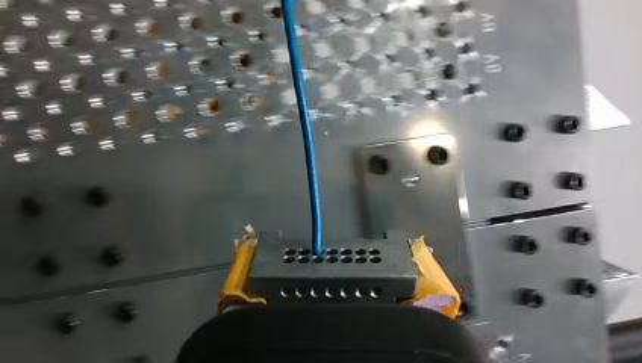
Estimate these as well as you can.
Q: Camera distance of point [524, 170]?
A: Around 24.0 cm.
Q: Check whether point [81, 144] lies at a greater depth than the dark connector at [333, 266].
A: Yes.
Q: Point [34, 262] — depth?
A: Estimated at 22.5 cm.
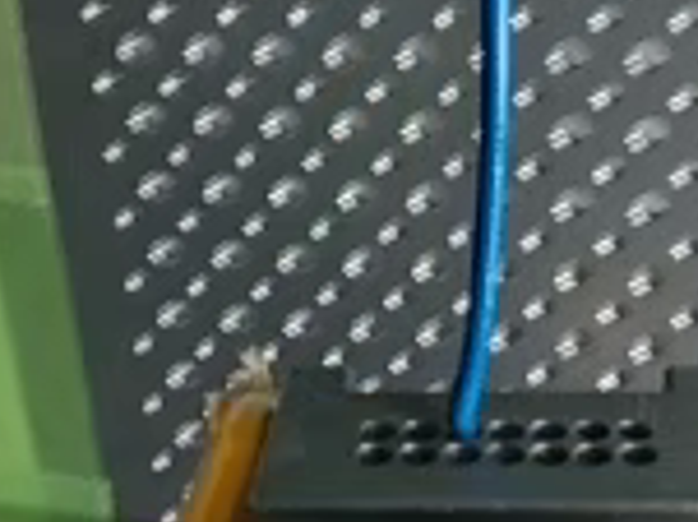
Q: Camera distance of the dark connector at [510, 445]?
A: Around 11.7 cm.
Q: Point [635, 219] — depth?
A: Estimated at 35.7 cm.
